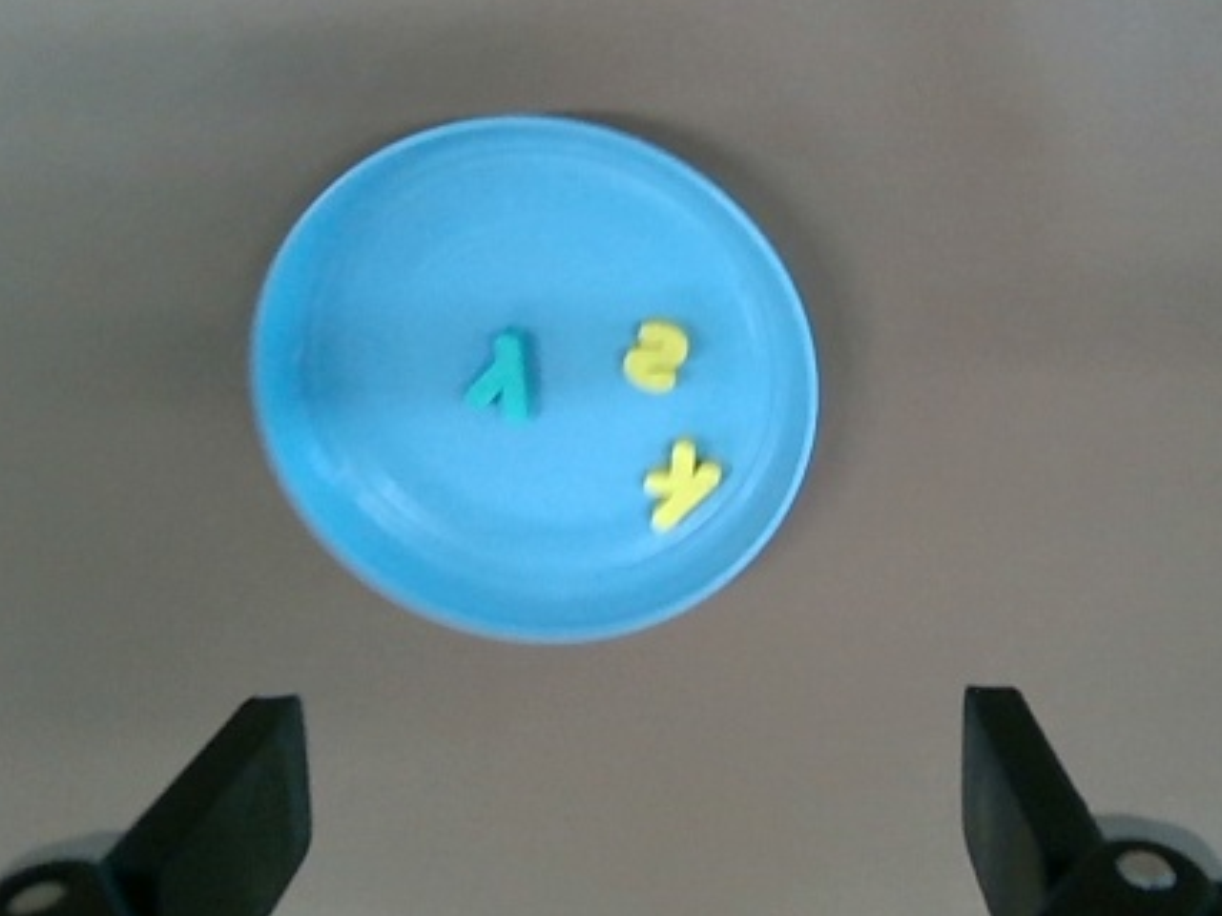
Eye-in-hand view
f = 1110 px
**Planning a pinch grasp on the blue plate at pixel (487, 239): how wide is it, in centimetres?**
19.7 centimetres.

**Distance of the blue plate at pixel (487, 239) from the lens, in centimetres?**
38.9 centimetres.

